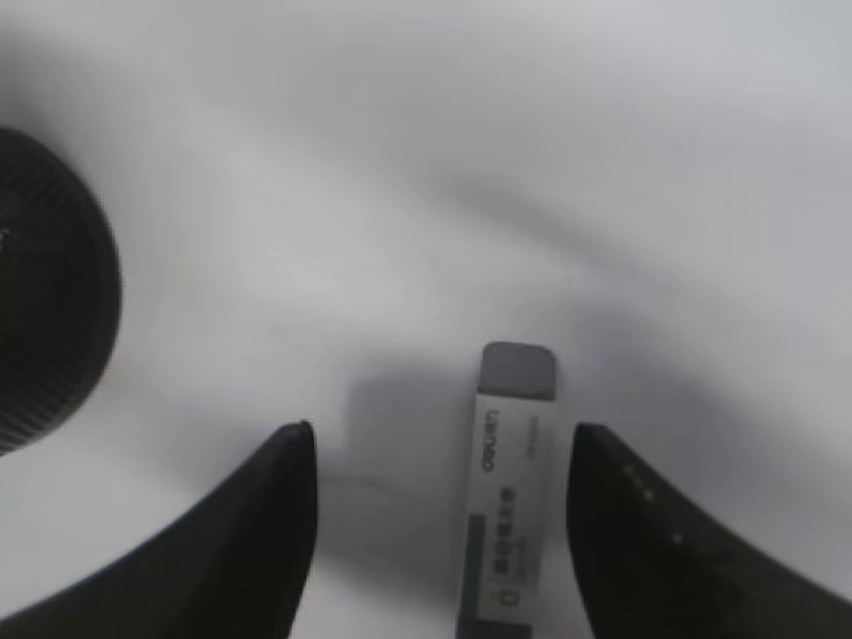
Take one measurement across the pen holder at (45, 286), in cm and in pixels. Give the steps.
Actual size ≈ 5.6 cm
Edges: (61, 160), (61, 422)
Size in pixels = 422 - 160 = 262 px
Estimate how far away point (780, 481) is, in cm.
13.6
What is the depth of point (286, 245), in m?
0.141
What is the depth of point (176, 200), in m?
0.142
